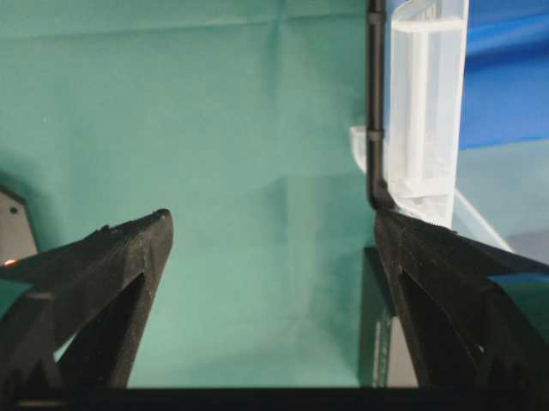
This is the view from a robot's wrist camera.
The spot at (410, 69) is 15.1 centimetres above the table.
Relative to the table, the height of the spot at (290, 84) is 0.0 centimetres.
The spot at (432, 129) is 15.5 centimetres above the table.
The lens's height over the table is 36.4 centimetres.
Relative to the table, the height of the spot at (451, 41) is 15.6 centimetres.
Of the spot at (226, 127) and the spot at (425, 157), the spot at (226, 127) is lower.
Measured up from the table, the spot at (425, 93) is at 15.4 centimetres.
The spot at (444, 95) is 15.6 centimetres above the table.
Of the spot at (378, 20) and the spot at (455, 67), the spot at (378, 20) is lower.
